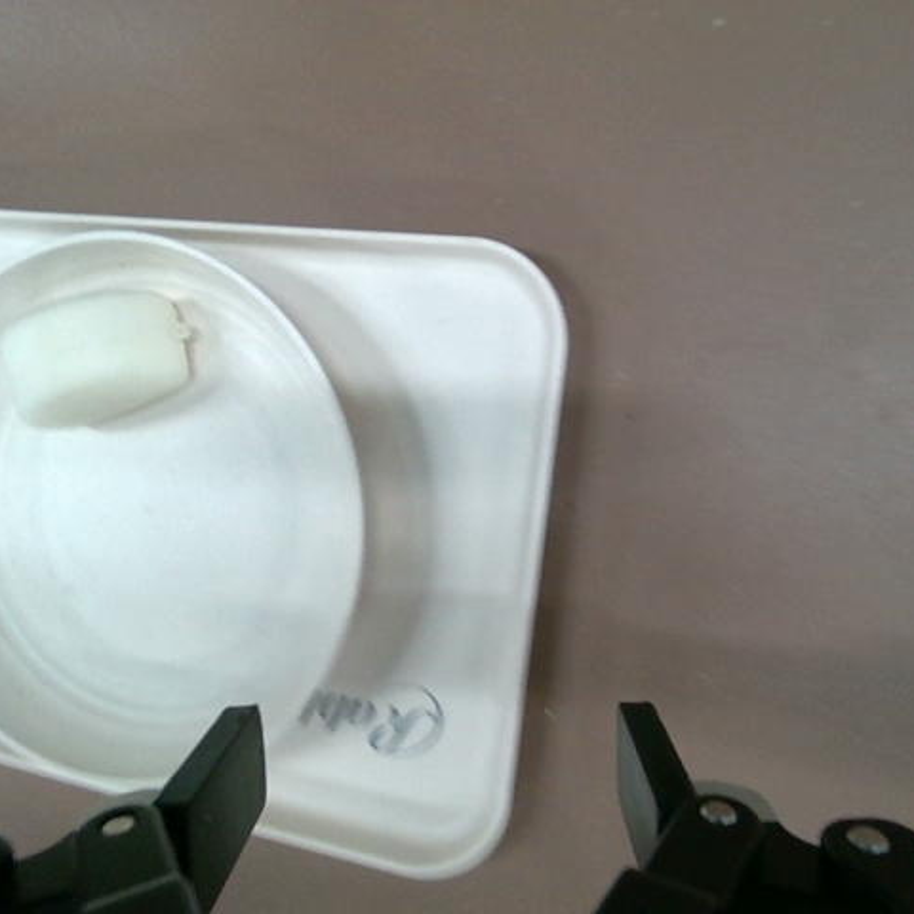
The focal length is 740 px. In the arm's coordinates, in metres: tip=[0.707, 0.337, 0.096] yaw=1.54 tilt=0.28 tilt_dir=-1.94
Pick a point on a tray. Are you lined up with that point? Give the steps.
Tray: at (494, 574)
Spot straight below the gripper: (524, 628)
Gap right in the image ≈ -0.010 m
Gap up in the image ≈ 0.018 m
Image right, in the arm's axes = (cos(yaw), sin(yaw)) = (cos(1.54), sin(1.54)) = (0.031, 1.000)
Image up, in the arm's axes = (-sin(yaw), cos(yaw)) = (-1.000, 0.031)
Move = gap right × image right + gap up × image up = -0.010 × (0.031, 1.000) + 0.018 × (-1.000, 0.031) = (-0.018, -0.009) m
Goal = tip + move = (0.707, 0.337) + (-0.018, -0.009) = (0.689, 0.328) m
Distance to move = √((-0.018)² + (-0.009)²) = 0.02012 m
Lined up (within 0.02 m)? 0.02012 ≥ 0.02, so no
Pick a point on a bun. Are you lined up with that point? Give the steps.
Bun: at (94, 360)
Spot straight below the gripper: (524, 628)
Gap right in the image ≈ -0.138 m
Gap up in the image ≈ 0.092 m
Image right, in the arm's axes = (cos(yaw), sin(yaw)) = (cos(1.54), sin(1.54)) = (0.031, 1.000)
Image up, in the arm's axes = (-sin(yaw), cos(yaw)) = (-1.000, 0.031)
Move = gap right × image right + gap up × image up = -0.138 × (0.031, 1.000) + 0.092 × (-1.000, 0.031) = (-0.096, -0.135) m
Goal = tip + move = (0.707, 0.337) + (-0.096, -0.135) = (0.611, 0.202) m
Distance to move = √((-0.096)² + (-0.135)²) = 0.166 m
Lined up (within 0.02 m)? 0.166 ≥ 0.02, so no
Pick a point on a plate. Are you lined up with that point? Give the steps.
Plate: at (124, 574)
Spot straight below the gripper: (524, 628)
Gap right in the image ≈ -0.159 m
Gap up in the image ≈ 0.013 m
Image right, in the arm's axes = (cos(yaw), sin(yaw)) = (cos(1.54), sin(1.54)) = (0.031, 1.000)
Image up, in the arm's axes = (-sin(yaw), cos(yaw)) = (-1.000, 0.031)
Move = gap right × image right + gap up × image up = -0.159 × (0.031, 1.000) + 0.013 × (-1.000, 0.031) = (-0.018, -0.159) m
Goal = tip + move = (0.707, 0.337) + (-0.018, -0.159) = (0.689, 0.178) m
Distance to move = √((-0.018)² + (-0.159)²) = 0.160 m
Lined up (within 0.02 m)? 0.160 ≥ 0.02, so no
